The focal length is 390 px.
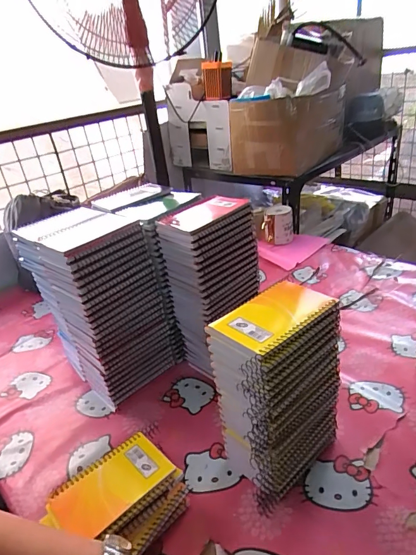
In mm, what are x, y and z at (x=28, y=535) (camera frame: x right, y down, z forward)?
(-156, 223, 337)

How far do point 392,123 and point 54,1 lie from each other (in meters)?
1.24

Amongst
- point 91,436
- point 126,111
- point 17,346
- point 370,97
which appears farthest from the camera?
point 370,97

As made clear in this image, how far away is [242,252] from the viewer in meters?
0.62

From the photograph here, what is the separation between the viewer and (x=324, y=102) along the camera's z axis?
1114mm

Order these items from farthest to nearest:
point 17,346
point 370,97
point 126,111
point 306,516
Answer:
point 370,97 > point 126,111 > point 17,346 > point 306,516

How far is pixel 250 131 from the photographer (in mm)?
1138

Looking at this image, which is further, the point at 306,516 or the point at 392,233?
the point at 392,233

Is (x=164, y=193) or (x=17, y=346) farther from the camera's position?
(x=17, y=346)

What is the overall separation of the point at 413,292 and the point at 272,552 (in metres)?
0.60

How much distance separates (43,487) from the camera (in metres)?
0.53

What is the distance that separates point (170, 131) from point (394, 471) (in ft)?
4.08

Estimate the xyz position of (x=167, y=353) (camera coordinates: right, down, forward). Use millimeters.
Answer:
(-73, 135, 694)

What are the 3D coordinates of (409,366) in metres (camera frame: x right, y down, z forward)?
(0.335, 0.148, 0.646)

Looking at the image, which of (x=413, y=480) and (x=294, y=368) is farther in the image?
(x=413, y=480)

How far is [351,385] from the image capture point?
0.62m

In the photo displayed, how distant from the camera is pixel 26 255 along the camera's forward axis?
24.43 inches

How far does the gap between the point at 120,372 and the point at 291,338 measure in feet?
1.09

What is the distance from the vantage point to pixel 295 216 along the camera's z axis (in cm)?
114.7

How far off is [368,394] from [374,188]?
1434mm

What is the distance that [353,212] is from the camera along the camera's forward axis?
148.7 centimetres

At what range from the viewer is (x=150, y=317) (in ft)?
2.10

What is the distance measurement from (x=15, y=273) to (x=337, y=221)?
103.5cm
